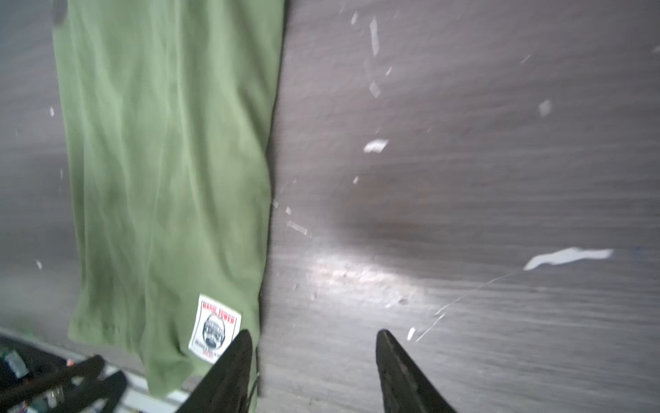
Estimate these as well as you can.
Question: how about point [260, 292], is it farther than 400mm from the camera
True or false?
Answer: false

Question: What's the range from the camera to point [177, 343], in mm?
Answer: 220mm

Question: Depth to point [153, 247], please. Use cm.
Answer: 21.4cm

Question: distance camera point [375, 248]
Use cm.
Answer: 14.8cm

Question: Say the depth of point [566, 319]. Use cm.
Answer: 12.1cm

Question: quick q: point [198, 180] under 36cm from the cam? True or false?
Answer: true

